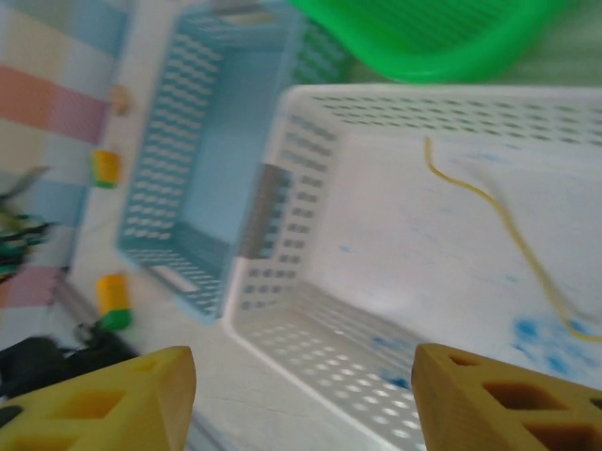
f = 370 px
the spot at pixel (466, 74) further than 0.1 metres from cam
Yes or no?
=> yes
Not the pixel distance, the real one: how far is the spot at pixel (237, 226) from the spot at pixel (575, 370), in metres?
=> About 0.326 metres apart.
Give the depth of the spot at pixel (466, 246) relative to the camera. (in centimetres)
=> Close to 27.4 centimetres.
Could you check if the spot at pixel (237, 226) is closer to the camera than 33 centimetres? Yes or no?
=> no
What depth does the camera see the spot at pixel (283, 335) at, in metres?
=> Around 0.314 metres.
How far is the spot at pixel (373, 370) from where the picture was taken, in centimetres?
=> It's roughly 29.3 centimetres from the lens.
